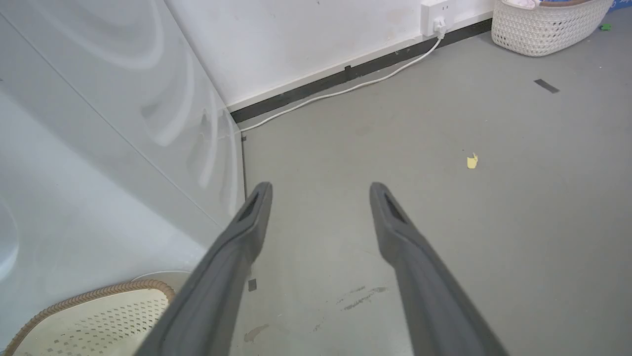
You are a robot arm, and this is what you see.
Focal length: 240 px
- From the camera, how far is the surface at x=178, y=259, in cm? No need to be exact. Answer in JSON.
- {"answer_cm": 34}
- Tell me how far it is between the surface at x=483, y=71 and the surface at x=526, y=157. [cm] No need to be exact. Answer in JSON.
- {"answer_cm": 33}
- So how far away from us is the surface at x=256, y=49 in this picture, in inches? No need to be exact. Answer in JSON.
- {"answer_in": 26}
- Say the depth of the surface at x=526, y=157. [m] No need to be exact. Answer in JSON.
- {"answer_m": 0.48}
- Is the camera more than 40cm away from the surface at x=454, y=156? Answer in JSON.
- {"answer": true}
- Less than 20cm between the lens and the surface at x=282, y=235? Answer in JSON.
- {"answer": false}
